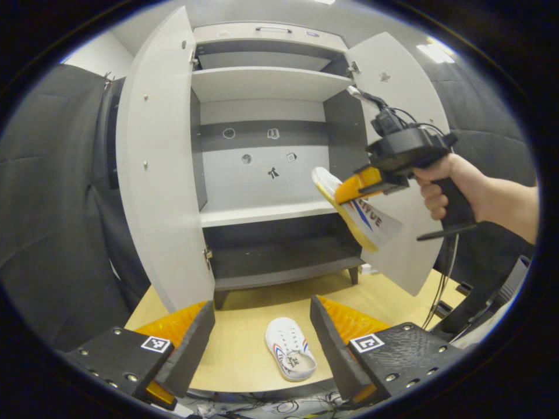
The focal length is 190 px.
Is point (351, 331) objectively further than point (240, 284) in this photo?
No

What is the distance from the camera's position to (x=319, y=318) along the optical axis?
4.39 inches

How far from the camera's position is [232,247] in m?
0.641

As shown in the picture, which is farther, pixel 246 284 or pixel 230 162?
pixel 230 162

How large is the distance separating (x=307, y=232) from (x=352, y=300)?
1.098 ft

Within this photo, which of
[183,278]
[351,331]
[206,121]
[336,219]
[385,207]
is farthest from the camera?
[336,219]

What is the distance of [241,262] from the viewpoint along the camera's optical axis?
537 mm

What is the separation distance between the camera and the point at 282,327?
0.352 meters

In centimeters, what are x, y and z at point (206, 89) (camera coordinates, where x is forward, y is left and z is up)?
(41.1, 20.5, 40.6)

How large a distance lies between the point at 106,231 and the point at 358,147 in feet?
3.164

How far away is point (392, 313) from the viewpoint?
0.382 metres

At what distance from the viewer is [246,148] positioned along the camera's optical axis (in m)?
0.581

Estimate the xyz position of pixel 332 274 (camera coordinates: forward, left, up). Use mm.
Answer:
(618, -195, -267)

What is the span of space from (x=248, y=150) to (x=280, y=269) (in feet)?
1.436

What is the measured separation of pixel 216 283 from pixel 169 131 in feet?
1.350

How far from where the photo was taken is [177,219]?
256 mm

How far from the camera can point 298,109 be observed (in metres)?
0.576

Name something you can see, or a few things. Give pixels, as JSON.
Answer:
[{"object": "matching white shoe", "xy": [290, 356]}]
